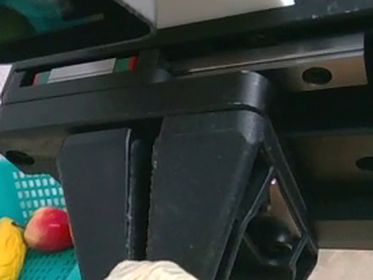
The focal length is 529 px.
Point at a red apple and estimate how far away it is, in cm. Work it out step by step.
Position in the image: (48, 228)
Edges: (48, 207), (48, 252)
Apparent size = 252 - 207 = 45 px
True size ≈ 5.5 cm
Distance = focal length × true size / apparent size = 529 × 5.5 / 45 = 64.7 cm
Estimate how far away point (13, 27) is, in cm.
8.5
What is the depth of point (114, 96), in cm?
11.6
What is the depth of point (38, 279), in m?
0.618
